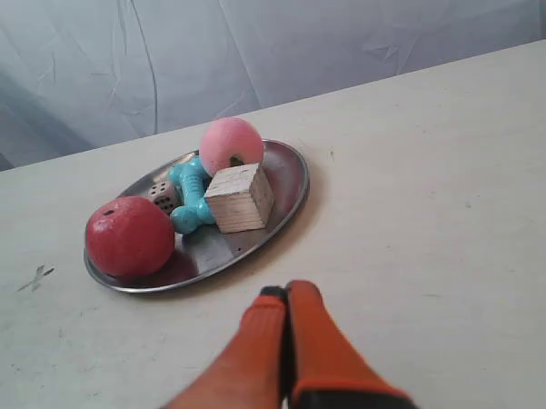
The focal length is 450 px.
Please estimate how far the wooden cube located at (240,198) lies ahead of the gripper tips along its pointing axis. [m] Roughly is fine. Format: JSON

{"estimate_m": 0.31}

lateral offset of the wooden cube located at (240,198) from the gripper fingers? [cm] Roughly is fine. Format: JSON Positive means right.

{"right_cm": -4}

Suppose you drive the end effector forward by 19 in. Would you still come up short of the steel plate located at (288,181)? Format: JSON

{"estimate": false}

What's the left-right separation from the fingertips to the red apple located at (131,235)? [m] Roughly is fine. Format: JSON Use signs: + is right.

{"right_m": -0.14}

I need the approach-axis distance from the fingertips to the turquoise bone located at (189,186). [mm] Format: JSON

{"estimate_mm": 393}

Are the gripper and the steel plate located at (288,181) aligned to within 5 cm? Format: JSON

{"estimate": false}

